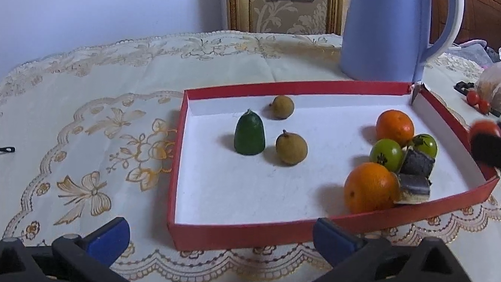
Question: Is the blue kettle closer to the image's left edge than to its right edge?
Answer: no

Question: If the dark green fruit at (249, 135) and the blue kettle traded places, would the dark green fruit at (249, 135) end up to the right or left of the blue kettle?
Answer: right

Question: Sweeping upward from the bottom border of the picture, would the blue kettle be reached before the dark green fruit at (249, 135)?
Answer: no

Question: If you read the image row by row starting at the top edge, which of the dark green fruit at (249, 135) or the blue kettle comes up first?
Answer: the blue kettle

